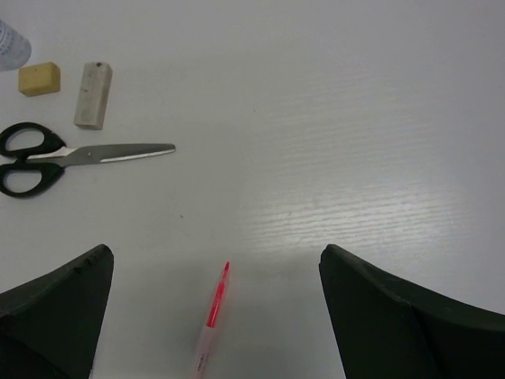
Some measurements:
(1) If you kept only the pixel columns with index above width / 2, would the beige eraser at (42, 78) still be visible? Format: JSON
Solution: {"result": "no"}
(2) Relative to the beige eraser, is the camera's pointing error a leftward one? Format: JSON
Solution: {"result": "no"}
